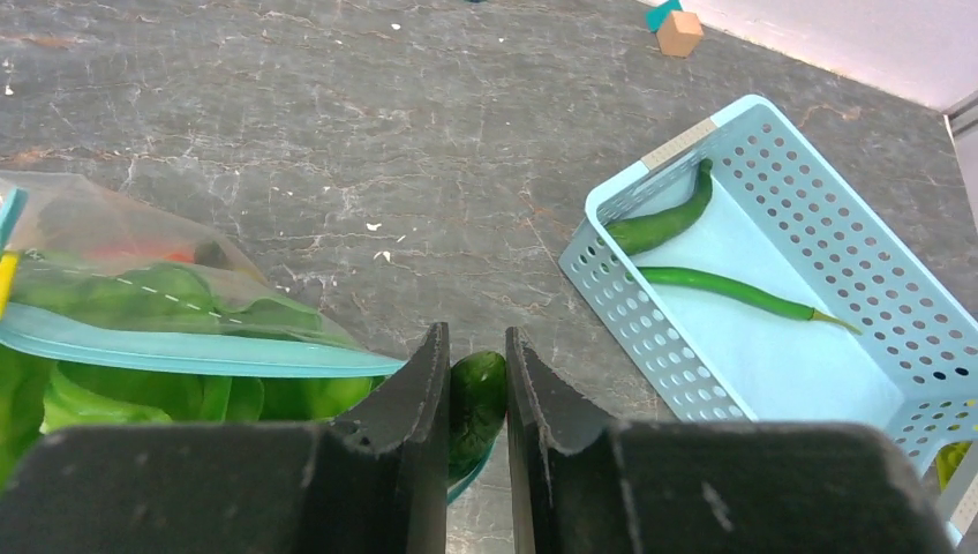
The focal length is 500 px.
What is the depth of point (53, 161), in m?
0.34
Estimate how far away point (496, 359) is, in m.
0.13
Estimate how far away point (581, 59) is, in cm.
48.5
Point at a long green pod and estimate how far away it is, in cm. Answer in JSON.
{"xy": [687, 277], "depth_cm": 40.0}
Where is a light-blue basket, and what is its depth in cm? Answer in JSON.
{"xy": [735, 362], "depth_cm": 39.5}
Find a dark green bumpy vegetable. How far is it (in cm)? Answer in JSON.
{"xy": [476, 401], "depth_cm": 12.5}
